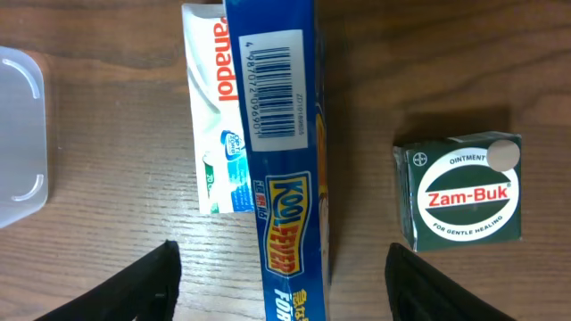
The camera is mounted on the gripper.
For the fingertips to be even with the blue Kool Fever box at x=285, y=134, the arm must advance 1 cm.
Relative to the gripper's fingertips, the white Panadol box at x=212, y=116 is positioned 4 cm left, 3 cm up and 8 cm forward.
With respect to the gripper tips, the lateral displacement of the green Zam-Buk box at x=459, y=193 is 10 cm right.
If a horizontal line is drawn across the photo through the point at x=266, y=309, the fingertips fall above it.
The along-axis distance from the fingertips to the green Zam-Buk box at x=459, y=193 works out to 7 cm.
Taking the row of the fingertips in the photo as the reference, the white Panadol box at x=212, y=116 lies above it.
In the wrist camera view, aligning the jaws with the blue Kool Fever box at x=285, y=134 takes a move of 0 cm right and 4 cm up.
